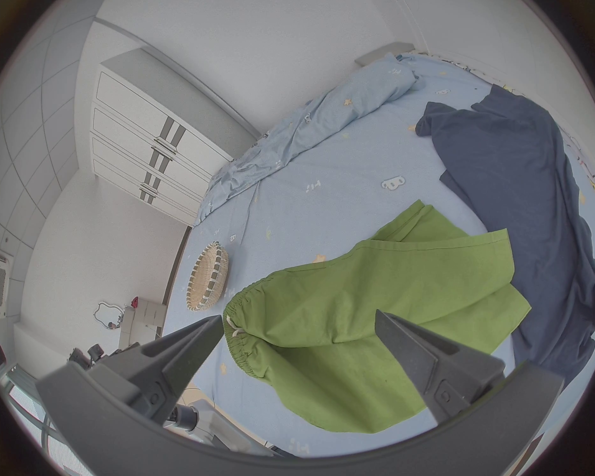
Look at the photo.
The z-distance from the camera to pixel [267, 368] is 9 inches.
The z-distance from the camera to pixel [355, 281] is 9 inches.
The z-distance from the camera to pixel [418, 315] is 7 inches.
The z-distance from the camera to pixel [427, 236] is 9 inches.
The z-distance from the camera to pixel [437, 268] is 7 inches.
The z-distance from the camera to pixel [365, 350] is 8 inches.
